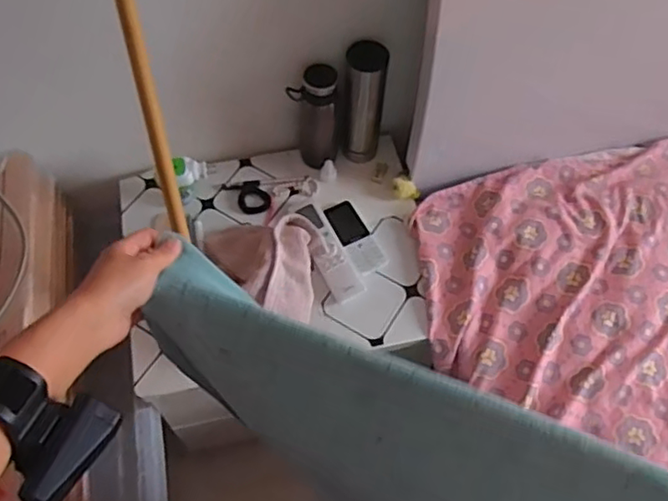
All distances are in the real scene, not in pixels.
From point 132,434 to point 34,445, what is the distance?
1.922 feet

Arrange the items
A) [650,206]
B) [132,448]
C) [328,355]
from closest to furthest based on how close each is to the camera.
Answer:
[328,355], [132,448], [650,206]

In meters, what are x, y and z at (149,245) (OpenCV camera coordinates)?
(-0.153, -0.004, 0.517)

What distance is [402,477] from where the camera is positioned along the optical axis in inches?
18.44

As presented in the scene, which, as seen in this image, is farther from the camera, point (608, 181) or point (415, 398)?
point (608, 181)

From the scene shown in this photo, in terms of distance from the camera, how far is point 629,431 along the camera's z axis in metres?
0.853

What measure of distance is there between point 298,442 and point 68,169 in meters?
0.723

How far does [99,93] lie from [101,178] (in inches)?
5.80

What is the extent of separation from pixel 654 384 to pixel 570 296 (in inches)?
6.46

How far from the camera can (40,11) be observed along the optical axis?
0.890m

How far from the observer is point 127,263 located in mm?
461

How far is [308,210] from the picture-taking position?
3.329ft

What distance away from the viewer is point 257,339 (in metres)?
0.475

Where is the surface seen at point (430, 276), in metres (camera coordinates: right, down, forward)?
(0.149, 0.040, 0.956)

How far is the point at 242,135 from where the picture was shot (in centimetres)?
102.9

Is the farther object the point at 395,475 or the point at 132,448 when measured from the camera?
the point at 132,448

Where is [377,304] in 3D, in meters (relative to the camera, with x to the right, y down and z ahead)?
(0.066, 0.081, 0.945)

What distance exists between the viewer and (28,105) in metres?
0.940

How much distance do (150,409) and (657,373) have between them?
752mm

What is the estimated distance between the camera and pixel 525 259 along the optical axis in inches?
37.93

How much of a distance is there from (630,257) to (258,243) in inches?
22.75

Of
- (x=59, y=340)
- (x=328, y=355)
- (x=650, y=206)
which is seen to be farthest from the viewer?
(x=650, y=206)
